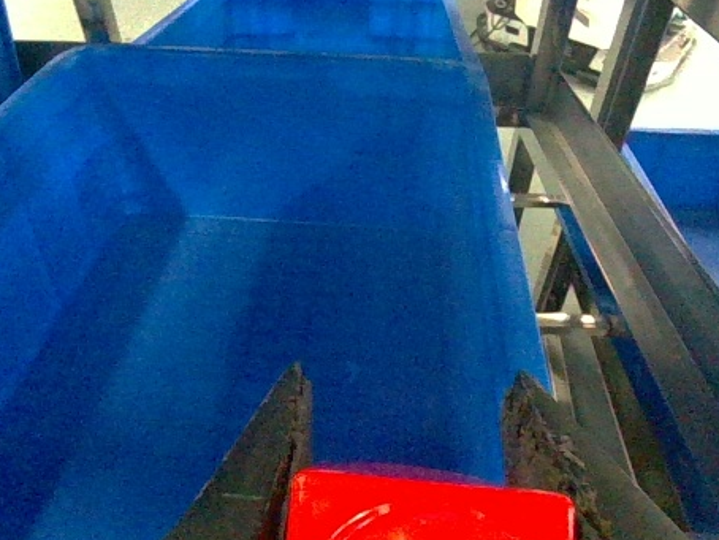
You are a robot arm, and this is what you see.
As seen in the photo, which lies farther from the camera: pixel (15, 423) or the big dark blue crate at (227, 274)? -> the big dark blue crate at (227, 274)
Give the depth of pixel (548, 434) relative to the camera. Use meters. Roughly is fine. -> about 0.08 meters
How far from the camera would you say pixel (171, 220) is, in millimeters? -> about 580 millimeters
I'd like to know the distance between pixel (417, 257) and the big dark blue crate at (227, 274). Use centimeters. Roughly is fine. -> about 16 centimeters
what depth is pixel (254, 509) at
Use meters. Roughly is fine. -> about 0.07 meters
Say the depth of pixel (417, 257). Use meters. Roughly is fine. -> about 0.55 meters
